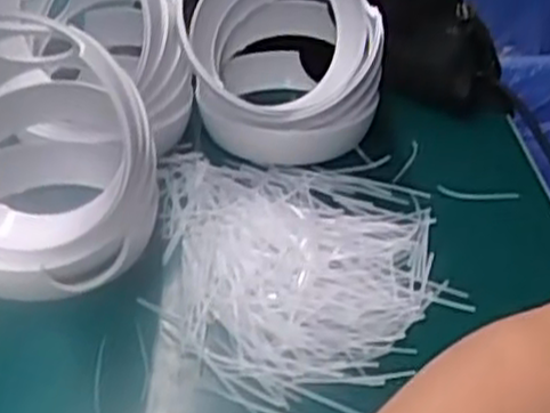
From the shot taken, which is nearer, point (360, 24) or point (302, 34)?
point (360, 24)

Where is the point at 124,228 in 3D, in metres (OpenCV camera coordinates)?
(-0.075, 0.011, 0.435)

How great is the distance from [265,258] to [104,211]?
3.42 inches

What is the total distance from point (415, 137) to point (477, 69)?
0.313 feet

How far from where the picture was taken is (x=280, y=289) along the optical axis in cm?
44.2

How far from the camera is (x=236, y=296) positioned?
44.0cm

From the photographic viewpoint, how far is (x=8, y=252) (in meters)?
0.43

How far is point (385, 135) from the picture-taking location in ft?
1.85

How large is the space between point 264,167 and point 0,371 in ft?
0.69

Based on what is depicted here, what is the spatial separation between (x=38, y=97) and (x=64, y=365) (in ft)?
0.53

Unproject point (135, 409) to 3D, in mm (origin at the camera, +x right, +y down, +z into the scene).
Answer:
(-61, 88, 386)

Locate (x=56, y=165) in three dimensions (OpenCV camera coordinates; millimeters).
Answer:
(-130, -24, 517)

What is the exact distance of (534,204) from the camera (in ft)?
1.69

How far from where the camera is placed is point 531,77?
1015mm

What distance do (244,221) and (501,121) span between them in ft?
0.68

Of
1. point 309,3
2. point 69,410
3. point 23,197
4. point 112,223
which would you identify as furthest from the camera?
point 309,3

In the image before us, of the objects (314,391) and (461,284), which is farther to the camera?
(461,284)

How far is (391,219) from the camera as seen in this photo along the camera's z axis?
501 mm

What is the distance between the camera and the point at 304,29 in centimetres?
61.0

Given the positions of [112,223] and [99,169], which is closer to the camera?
[112,223]

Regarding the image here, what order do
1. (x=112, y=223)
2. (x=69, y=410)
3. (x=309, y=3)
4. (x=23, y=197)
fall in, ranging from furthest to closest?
(x=309, y=3) > (x=23, y=197) > (x=112, y=223) > (x=69, y=410)

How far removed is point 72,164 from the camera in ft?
1.70

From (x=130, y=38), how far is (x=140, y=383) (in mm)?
288
